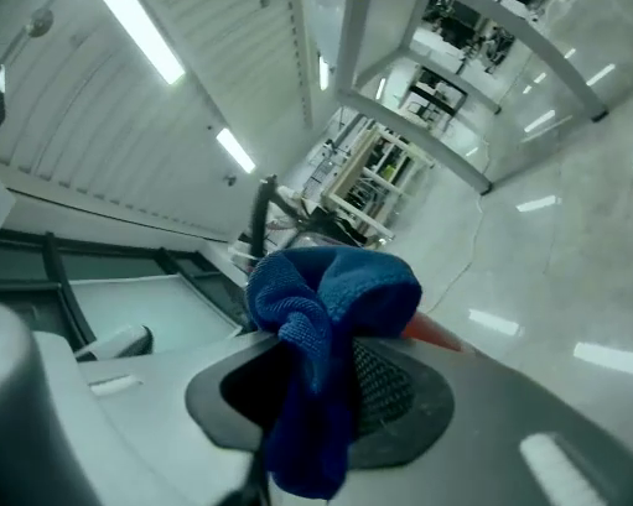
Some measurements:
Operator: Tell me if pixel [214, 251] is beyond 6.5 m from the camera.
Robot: nope
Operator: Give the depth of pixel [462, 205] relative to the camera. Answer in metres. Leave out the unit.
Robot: 0.74
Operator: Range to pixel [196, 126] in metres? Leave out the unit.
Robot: 1.92
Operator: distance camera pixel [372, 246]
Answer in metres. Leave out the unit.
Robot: 1.89
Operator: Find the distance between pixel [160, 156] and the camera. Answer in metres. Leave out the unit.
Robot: 1.77
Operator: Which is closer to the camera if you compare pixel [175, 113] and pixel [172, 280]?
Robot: pixel [175, 113]
